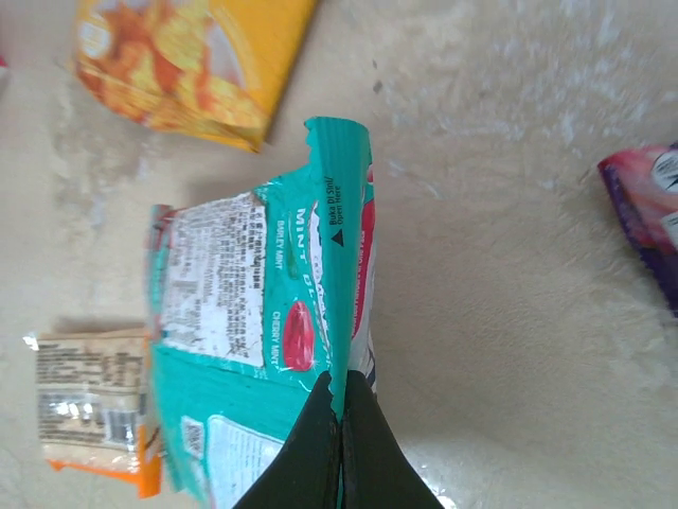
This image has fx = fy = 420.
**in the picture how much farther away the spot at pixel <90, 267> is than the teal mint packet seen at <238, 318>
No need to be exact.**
Roughly 0.12 meters farther from the camera.

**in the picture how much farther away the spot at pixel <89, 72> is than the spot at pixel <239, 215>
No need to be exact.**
Roughly 0.09 meters farther from the camera.

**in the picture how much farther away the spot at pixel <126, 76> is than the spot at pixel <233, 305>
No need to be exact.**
Roughly 0.08 meters farther from the camera.

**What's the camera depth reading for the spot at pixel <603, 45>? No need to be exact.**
About 0.13 meters from the camera.

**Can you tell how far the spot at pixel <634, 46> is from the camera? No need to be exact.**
0.13 meters or so.

